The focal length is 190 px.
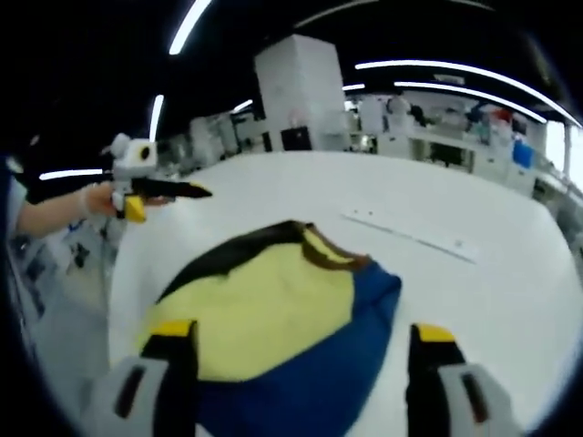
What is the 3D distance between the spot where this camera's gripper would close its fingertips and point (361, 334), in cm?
7.4

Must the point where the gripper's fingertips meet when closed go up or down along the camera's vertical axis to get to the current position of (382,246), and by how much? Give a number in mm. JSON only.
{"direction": "up", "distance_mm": 36}

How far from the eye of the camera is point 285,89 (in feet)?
7.41

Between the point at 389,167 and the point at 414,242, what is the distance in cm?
50.6

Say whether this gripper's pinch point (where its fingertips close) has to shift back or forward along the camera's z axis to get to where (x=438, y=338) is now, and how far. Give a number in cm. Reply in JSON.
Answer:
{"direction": "back", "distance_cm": 5.8}

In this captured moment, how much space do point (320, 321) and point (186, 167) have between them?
20.018ft

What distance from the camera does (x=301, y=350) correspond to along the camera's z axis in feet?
0.55

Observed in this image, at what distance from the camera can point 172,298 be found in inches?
8.12

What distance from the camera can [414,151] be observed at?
6.141 ft

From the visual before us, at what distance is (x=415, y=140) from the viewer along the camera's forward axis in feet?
6.07

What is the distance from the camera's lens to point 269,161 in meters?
1.11

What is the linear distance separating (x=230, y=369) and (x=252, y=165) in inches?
45.09

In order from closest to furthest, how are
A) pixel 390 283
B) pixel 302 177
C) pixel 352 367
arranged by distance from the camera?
1. pixel 352 367
2. pixel 390 283
3. pixel 302 177

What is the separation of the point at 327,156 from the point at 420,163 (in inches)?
19.52

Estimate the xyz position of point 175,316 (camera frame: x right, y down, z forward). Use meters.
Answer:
(-0.153, 0.100, 0.183)

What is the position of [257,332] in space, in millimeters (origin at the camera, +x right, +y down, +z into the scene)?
(-48, 110, 191)

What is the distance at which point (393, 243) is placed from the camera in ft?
1.00

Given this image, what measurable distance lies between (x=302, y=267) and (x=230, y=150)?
20.747ft

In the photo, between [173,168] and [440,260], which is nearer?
[440,260]

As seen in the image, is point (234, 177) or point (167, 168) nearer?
point (234, 177)

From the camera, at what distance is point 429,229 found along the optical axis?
1.028 ft

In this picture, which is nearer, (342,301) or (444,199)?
(342,301)

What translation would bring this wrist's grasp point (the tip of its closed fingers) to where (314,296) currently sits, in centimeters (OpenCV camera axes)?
(0.8, 2.4, 11.0)

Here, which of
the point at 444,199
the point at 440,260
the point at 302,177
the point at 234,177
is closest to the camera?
the point at 440,260

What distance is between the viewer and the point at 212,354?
158mm

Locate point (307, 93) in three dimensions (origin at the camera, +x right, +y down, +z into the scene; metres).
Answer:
(0.103, -1.978, 2.136)

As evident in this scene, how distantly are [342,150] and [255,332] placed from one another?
312.0 centimetres
